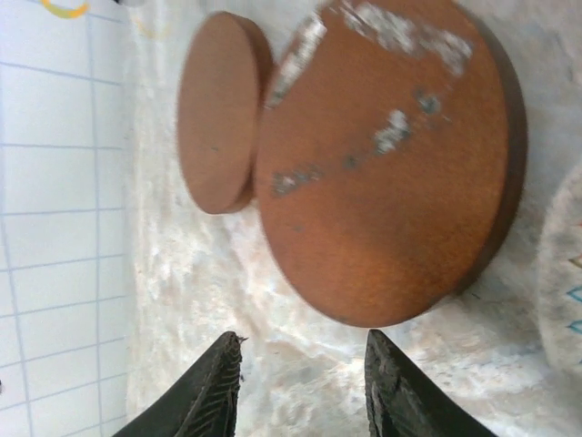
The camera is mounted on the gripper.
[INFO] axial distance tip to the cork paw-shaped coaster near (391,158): 3 cm.
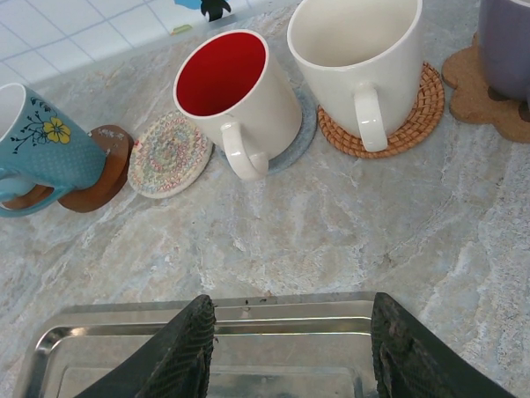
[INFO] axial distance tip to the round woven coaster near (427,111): 21 cm.
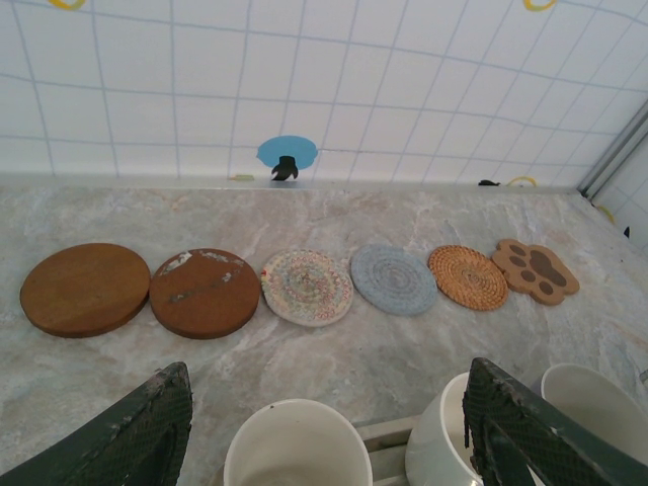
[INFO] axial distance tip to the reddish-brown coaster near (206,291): 26 cm.
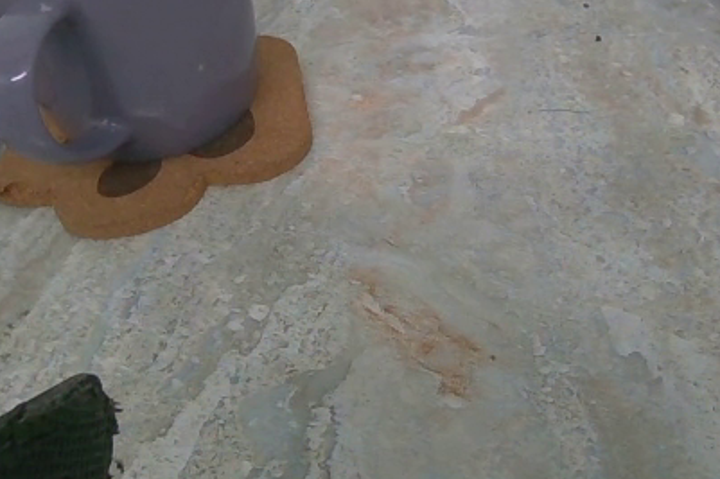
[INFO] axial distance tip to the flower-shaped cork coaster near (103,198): 14 cm.
